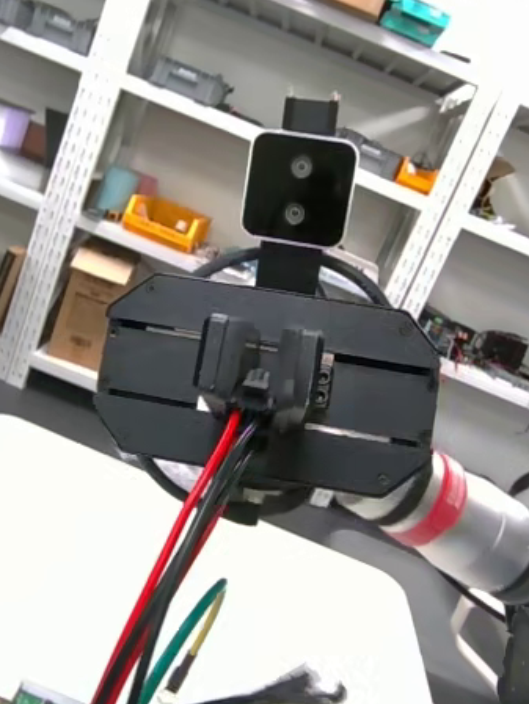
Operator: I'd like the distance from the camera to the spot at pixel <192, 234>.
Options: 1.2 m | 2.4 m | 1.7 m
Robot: 2.4 m
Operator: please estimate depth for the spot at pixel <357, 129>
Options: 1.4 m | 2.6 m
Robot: 2.6 m
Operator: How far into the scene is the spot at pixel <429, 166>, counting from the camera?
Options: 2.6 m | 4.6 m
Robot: 2.6 m
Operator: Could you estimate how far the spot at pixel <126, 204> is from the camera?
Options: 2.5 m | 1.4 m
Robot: 2.5 m
